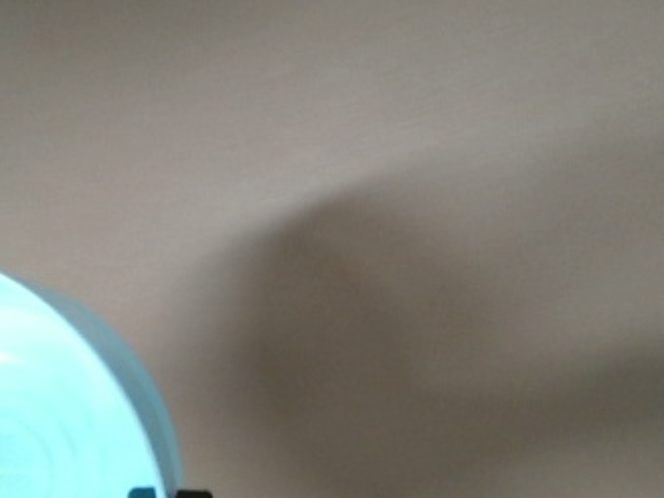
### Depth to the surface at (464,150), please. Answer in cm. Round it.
It's roughly 25 cm from the lens.

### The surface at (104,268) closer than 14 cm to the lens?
No

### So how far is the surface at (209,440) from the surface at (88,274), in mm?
Looks like 80 mm.

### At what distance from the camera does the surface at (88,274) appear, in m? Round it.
It's about 0.30 m away.

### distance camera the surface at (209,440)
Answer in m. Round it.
Roughly 0.29 m from the viewpoint.

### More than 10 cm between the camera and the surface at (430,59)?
Yes

